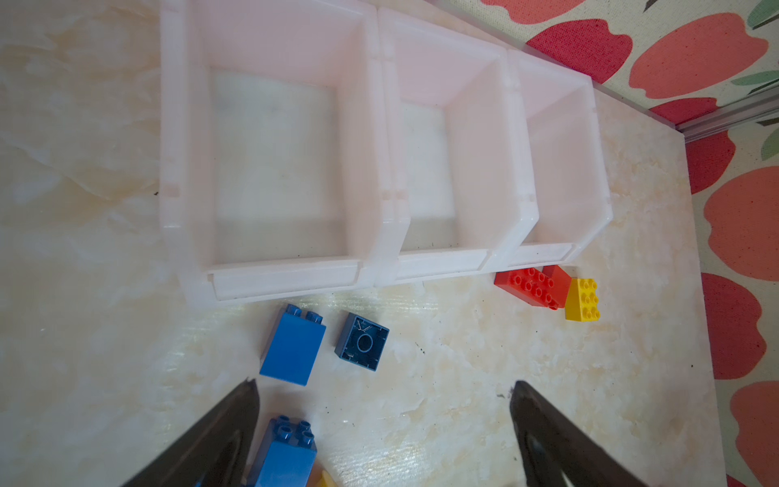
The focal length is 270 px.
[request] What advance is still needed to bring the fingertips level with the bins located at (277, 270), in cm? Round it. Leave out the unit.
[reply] 8
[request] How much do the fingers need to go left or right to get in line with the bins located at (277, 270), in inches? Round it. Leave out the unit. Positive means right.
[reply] -3
